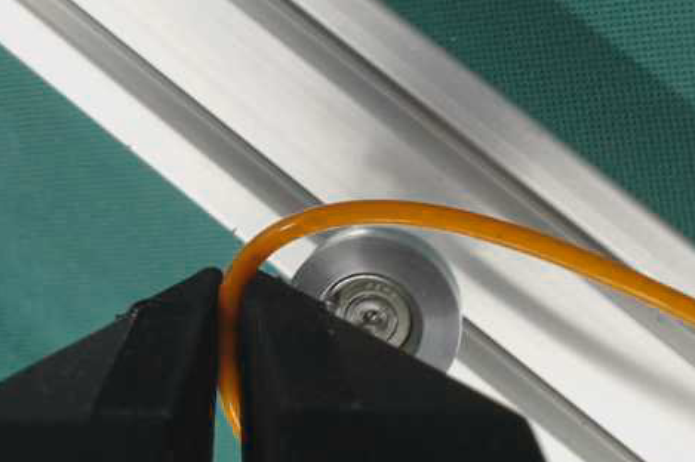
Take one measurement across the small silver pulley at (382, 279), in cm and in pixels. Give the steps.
Physical size ≈ 2.8 cm
Opposite edges: (320, 245), (461, 323)
Size in the image = √((461 − 320)² + (323 − 245)²) = 161 px
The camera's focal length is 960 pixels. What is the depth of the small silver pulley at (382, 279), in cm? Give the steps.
Distance = focal length × physical size ÷ size in the image = 960 × 2.8 ÷ 161 = 16.7 cm
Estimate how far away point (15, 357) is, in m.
0.27
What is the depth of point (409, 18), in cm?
22.3
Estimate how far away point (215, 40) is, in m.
0.21
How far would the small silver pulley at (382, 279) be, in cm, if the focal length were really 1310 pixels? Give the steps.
Distance = focal length × physical size ÷ size in the image = 1310 × 2.8 ÷ 161 = 22.8 cm
